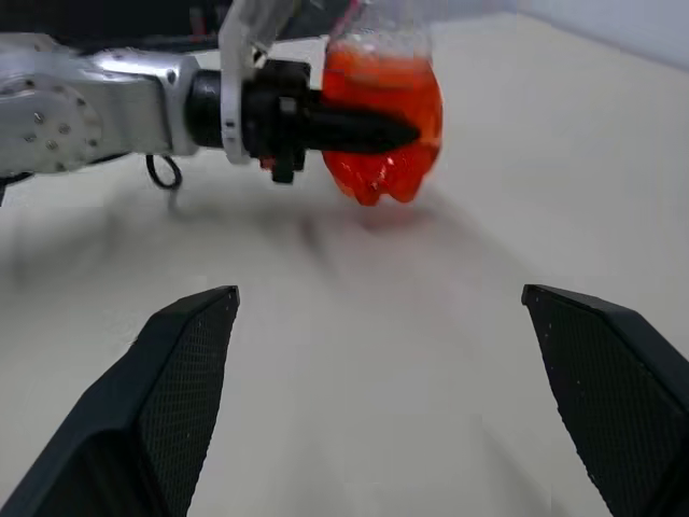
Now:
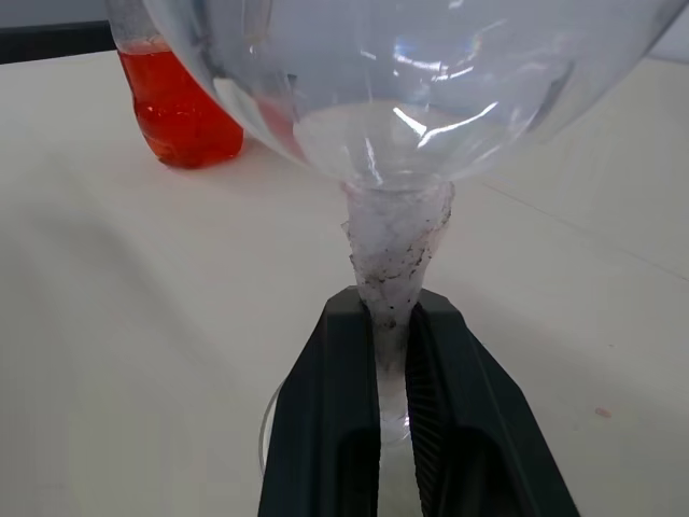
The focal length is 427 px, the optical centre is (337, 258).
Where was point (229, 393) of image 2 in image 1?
[352, 300]
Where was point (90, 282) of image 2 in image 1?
[265, 227]
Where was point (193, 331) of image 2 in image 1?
[329, 264]
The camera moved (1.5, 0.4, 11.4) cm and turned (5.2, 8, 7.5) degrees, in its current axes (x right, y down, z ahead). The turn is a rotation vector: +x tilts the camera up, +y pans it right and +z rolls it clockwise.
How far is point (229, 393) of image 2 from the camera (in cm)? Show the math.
Match in image 1: (352, 300)
Lens distortion: small
With the camera's turn undone = (352, 300) rotated by (-5.2, -8, -7.5) degrees = (300, 341)
Parallax in x = 300 − 229 = 71 px
Pixels from centre = 300 − 337 = -37 px
Depth = (focal length × move right − pixels from centre × move ahead) / parallax = (427 × 1.5 − (-37) × 11.4) / 71 = (640.5 − (-421.8)) / 71 = 1062.3 / 71 = 15.0 cm
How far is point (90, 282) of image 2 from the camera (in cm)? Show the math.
Match in image 1: (265, 227)
Lens distortion: small
With the camera's turn undone = (265, 227) rotated by (-5.2, -8, -7.5) degrees = (201, 279)
Parallax in x = 201 − 90 = 111 px
Pixels from centre = 201 − 337 = -136 px
Depth = (focal length × move right − pixels from centre × move ahead) / parallax = (427 × 1.5 − (-136) × 11.4) / 111 = (640.5 − (-1550.4)) / 111 = 2190.9 / 111 = 19.7 cm
